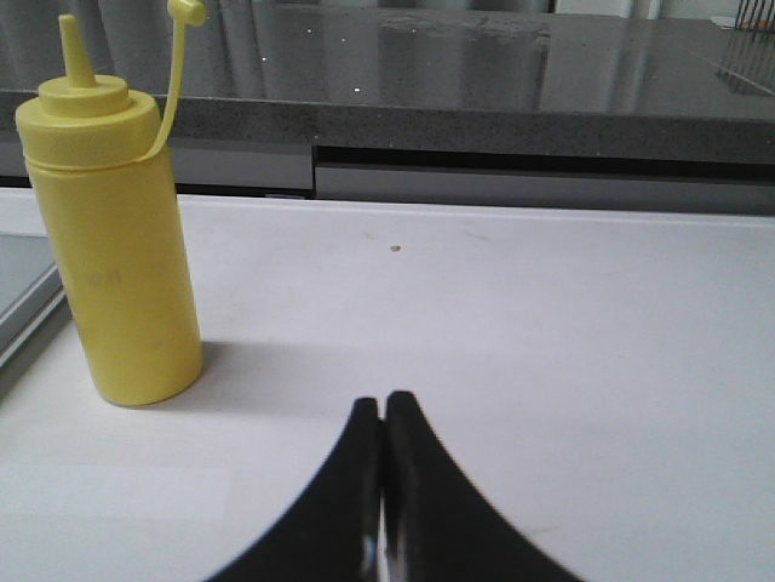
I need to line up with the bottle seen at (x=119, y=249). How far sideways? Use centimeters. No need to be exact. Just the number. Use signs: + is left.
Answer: +13
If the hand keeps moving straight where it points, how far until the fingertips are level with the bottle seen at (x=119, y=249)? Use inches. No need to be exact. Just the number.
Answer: 7
